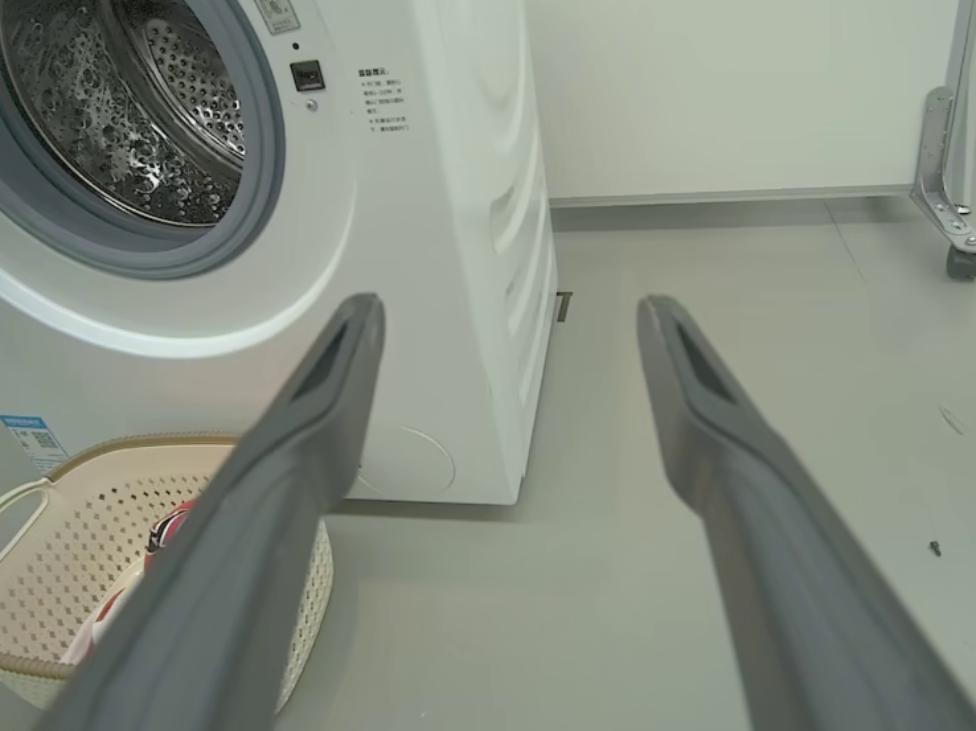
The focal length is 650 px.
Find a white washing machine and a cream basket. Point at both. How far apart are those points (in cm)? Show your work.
White washing machine: at (447, 110), depth ≈ 48.4 cm
Cream basket: at (23, 559), depth ≈ 60.1 cm
Gap across the image ≈ 55.8 cm
Depth gap = 60.1 - 48.4 = 11.7 cm
Total distance = sqrt(gap across the image^2 + depth gap^2) = sqrt(55.8^2 + 11.7^2) = 57.0 cm
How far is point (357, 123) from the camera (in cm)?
47.6
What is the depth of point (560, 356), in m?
0.942
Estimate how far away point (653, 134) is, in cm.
109.3
